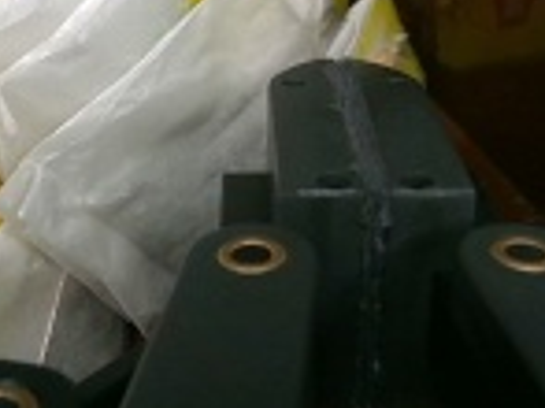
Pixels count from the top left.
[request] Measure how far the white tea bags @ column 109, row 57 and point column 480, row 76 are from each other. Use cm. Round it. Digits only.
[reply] 5
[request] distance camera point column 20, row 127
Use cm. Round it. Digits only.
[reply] 10
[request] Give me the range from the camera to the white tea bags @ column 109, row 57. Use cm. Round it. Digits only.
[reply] 10
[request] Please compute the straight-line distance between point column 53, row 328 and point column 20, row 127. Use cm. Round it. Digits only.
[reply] 3
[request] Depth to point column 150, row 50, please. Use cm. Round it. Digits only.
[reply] 11
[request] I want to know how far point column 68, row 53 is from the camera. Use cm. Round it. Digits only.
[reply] 10
